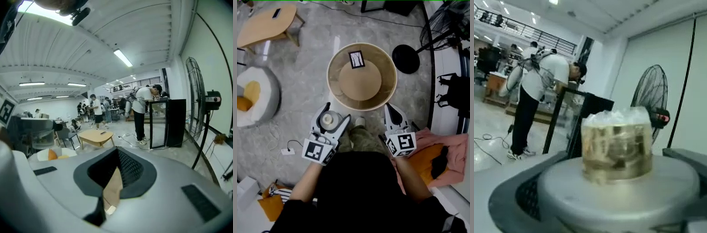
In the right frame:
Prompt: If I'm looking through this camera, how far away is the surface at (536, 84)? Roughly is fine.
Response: About 146 cm.

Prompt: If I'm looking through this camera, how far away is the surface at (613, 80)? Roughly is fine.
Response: About 301 cm.

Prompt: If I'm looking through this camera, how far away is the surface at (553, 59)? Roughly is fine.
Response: About 140 cm.

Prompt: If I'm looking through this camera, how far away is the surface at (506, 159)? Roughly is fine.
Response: About 162 cm.

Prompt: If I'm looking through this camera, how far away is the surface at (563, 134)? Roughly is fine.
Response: About 164 cm.

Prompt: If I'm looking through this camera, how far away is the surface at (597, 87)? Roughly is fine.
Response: About 345 cm.

